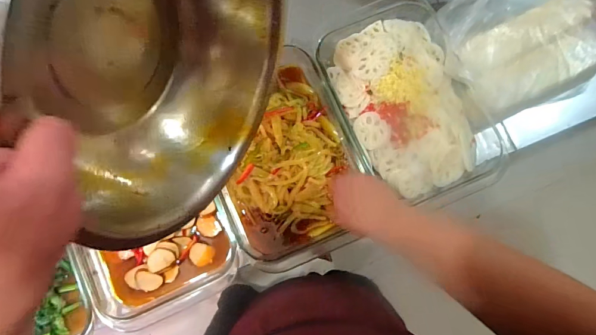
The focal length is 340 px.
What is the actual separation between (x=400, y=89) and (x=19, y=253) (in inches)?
21.30

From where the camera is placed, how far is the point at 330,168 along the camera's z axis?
591 mm

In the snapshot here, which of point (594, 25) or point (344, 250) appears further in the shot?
point (344, 250)

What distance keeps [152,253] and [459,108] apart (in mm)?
607

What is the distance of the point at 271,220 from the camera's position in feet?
1.922

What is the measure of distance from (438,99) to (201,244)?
492mm

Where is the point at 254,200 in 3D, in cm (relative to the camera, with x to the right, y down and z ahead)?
(-7.5, 5.7, 58.2)

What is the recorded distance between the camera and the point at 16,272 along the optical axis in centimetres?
17.9

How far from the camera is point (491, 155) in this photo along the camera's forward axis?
2.037 ft

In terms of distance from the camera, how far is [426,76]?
602 millimetres

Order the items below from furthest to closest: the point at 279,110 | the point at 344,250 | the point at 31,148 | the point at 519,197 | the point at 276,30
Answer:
the point at 519,197 > the point at 344,250 > the point at 279,110 > the point at 276,30 > the point at 31,148

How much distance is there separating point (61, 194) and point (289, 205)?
39.6 centimetres

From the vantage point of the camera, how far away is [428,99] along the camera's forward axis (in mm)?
585

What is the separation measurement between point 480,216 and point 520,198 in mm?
204

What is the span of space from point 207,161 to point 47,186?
10.44 inches

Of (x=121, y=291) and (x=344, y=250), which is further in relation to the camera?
(x=344, y=250)

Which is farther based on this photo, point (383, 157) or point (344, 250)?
point (344, 250)

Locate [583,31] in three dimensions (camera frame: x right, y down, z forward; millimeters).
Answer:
(536, -256, 633)

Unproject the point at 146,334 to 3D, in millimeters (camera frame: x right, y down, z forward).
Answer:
(-610, 672, 1355)

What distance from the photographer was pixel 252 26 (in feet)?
1.421

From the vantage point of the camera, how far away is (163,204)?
385mm

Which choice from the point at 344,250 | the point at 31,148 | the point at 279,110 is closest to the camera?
the point at 31,148

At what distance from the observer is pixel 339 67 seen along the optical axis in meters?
0.625
